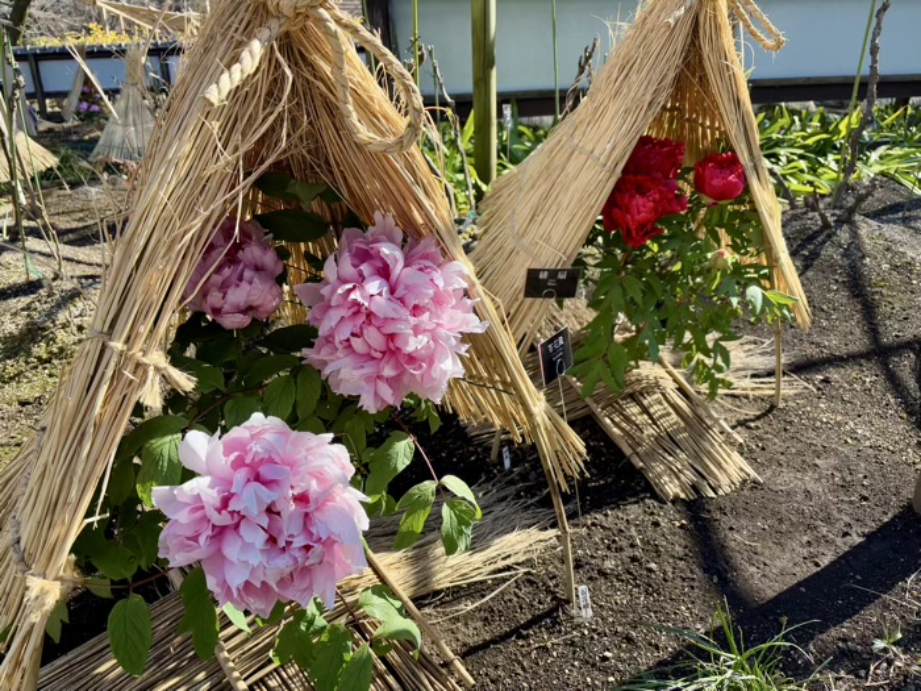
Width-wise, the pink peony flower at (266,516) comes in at 18.7 cm.
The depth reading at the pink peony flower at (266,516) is 101.8 cm.
